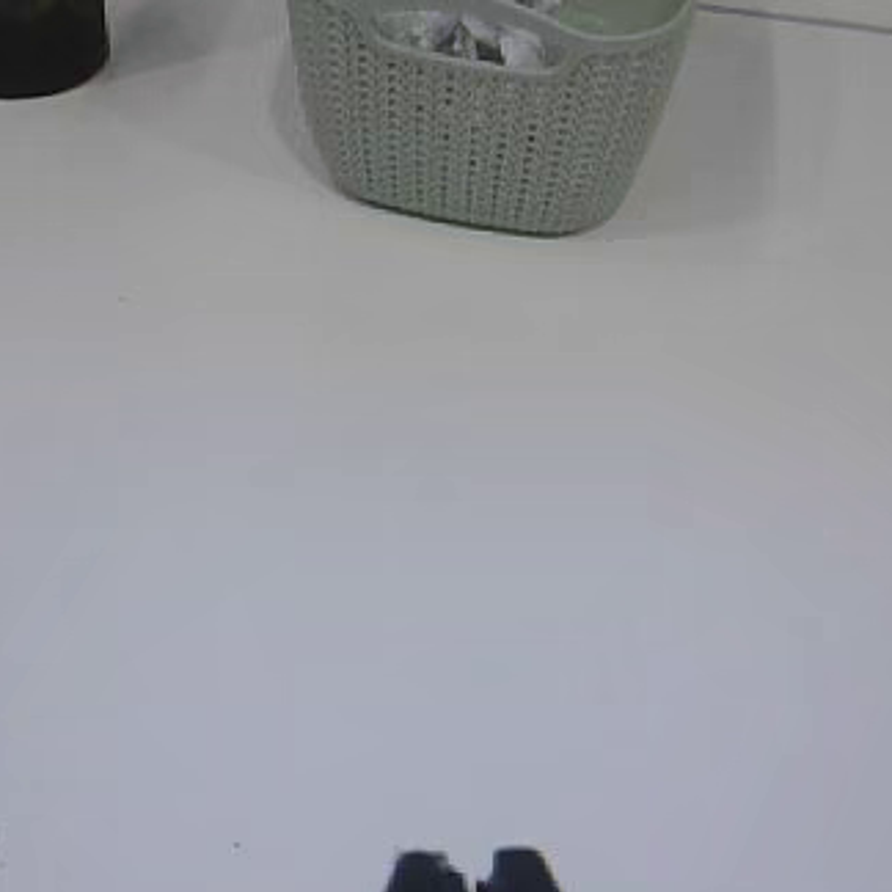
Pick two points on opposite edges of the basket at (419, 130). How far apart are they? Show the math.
Physical span ≈ 13.5 cm
Edges: (306, 117), (659, 117)
Span in pixels = 659 − 306 = 353 px
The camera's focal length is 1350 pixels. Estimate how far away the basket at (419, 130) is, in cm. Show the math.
Distance from the camera = focal length × physical span ÷ span in pixels = 1350 × 13.5 ÷ 353 = 51.6 cm
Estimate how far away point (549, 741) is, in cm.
39.0
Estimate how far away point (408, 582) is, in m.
0.423
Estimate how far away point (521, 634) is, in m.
0.413
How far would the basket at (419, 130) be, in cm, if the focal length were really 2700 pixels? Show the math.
Distance from the camera = focal length × physical span ÷ span in pixels = 2700 × 13.5 ÷ 353 = 103.3 cm
